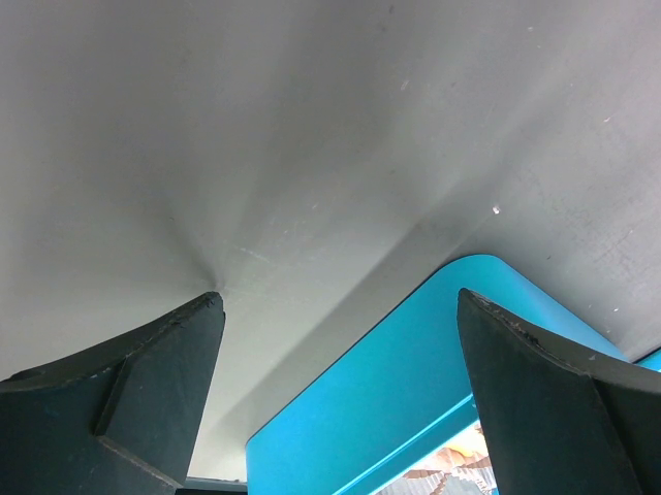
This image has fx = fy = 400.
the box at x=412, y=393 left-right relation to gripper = Right.
